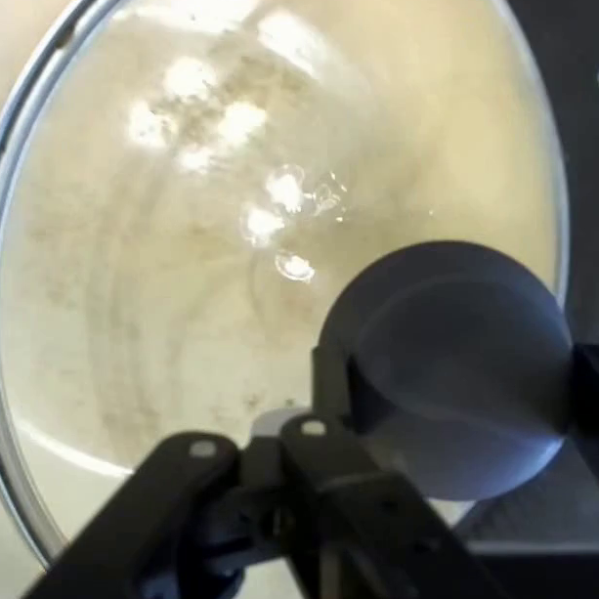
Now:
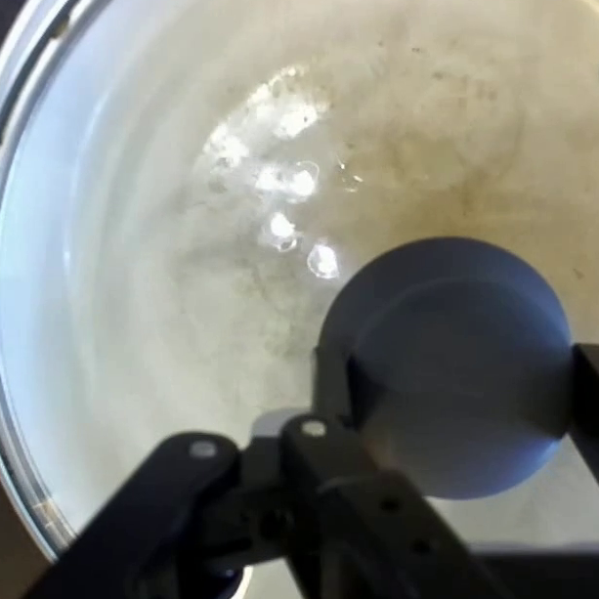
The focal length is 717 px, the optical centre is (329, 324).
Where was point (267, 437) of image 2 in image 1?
on the gripper
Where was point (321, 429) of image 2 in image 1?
on the gripper
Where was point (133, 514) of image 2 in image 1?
on the gripper
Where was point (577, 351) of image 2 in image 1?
on the gripper
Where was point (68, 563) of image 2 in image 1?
on the gripper
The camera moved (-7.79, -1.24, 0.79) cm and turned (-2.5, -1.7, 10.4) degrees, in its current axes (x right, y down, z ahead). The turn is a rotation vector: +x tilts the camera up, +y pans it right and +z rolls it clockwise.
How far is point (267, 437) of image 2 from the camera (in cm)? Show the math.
Same point in image 1: it moves with the camera, so can't triangulate
Estimated depth ≈ 13.0 cm
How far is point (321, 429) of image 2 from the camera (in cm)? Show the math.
Same point in image 1: it moves with the camera, so can't triangulate
Estimated depth ≈ 12.5 cm
